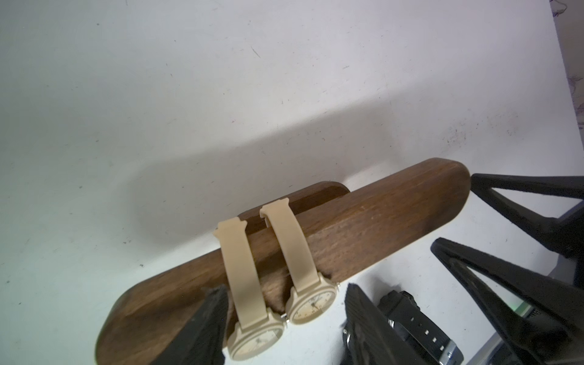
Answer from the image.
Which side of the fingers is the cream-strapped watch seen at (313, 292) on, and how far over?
My estimate is 1.3cm right.
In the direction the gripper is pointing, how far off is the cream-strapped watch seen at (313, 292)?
About 1.1cm along the axis.
